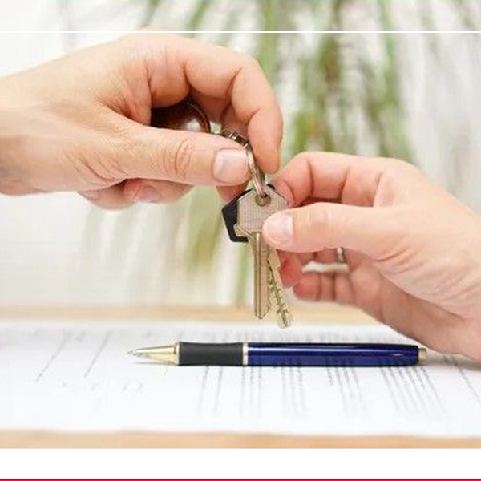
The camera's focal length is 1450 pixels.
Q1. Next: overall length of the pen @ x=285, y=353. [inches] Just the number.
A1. 5.4

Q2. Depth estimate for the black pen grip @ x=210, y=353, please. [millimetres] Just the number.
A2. 669

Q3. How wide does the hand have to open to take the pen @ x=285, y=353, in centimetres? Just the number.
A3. 0.9

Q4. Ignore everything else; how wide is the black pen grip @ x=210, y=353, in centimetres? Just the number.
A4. 1.0

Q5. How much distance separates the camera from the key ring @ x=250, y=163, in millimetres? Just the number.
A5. 673

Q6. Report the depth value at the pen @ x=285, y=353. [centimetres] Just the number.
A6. 67.2

